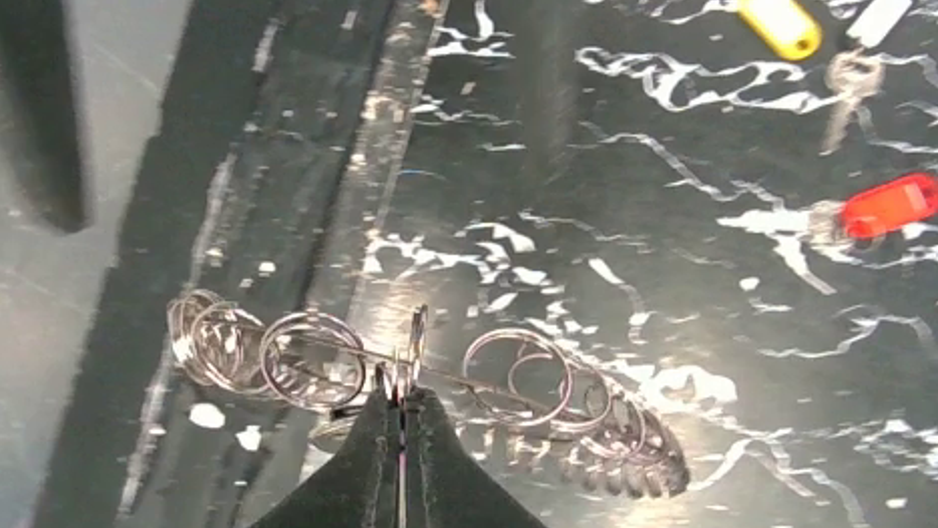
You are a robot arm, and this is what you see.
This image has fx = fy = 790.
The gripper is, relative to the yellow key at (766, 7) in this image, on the left.
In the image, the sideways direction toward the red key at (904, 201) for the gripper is right.
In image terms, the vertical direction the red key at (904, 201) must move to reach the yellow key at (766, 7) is up.
